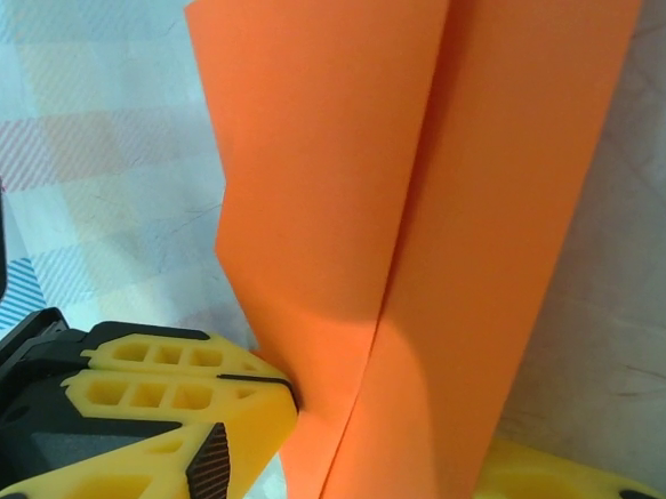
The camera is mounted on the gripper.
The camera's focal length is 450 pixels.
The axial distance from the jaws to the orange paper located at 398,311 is 1.2 cm.
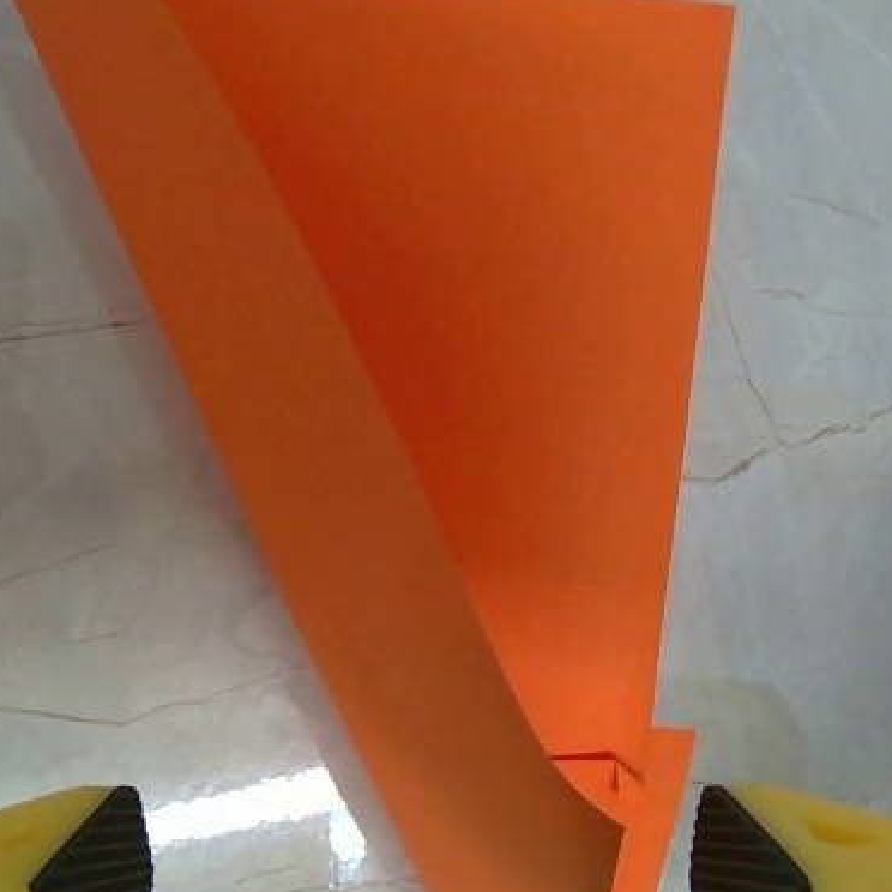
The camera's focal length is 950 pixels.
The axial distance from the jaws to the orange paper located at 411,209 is 5.6 cm.
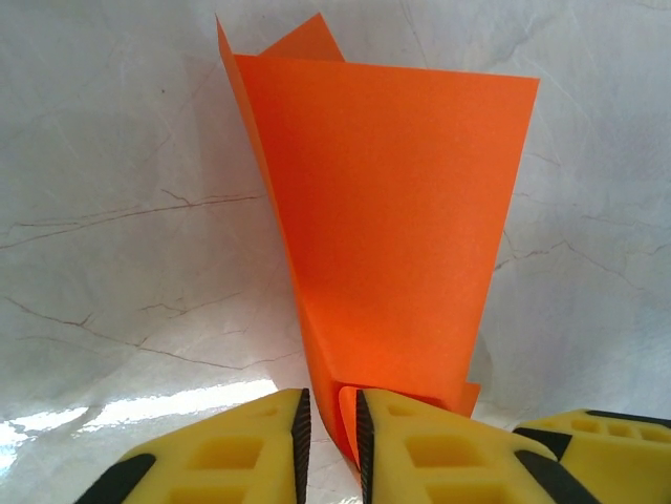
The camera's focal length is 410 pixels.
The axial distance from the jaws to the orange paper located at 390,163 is 3.6 cm.
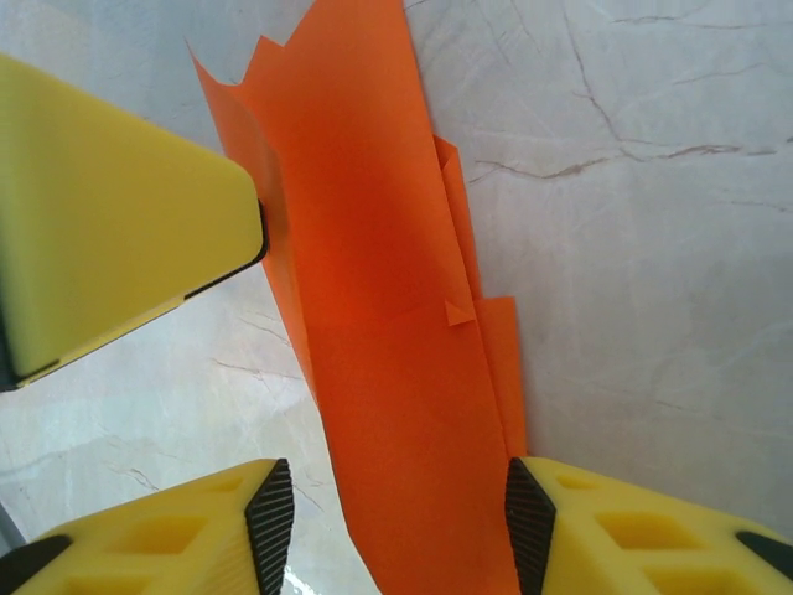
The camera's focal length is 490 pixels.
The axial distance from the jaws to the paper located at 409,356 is 3.6 cm.
